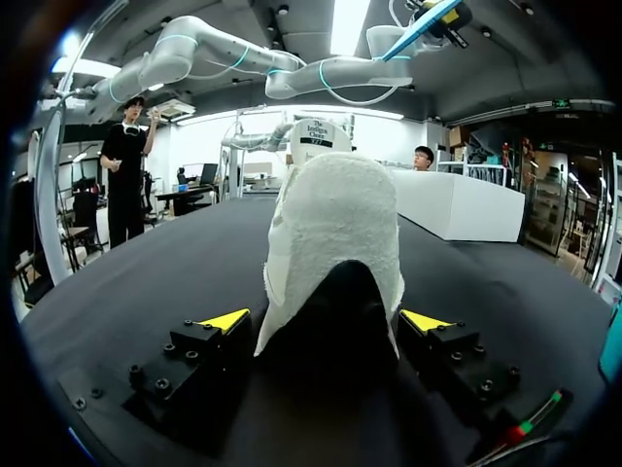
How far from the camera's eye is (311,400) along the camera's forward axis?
0.087 metres

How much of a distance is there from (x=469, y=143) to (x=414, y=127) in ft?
5.708

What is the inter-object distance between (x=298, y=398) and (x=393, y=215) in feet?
0.349

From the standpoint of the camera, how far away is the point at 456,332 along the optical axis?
66 millimetres

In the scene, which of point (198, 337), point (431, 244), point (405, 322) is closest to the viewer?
point (198, 337)

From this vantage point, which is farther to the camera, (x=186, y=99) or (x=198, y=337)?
(x=186, y=99)

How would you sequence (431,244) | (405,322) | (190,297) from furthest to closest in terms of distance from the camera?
(431,244), (190,297), (405,322)

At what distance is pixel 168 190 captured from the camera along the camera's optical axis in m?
4.292

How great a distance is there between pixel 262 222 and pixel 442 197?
1.331 ft

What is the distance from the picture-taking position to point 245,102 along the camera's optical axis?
384.0cm

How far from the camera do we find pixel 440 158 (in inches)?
162.74

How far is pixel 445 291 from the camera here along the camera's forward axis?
198 mm

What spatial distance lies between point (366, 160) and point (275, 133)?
63.58 inches

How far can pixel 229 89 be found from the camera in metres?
3.673

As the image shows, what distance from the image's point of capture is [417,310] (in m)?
0.168

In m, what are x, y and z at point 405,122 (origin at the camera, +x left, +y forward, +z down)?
(-1.950, 4.104, -2.851)

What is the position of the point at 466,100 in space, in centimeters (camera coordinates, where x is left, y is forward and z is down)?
(-289.8, 269.0, -284.2)

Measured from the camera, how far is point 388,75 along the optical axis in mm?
353

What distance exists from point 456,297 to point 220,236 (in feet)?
1.242

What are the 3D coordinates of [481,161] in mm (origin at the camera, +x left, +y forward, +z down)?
(-2767, 2645, -1391)

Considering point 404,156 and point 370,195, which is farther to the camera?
point 404,156

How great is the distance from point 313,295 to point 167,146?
20.916 ft
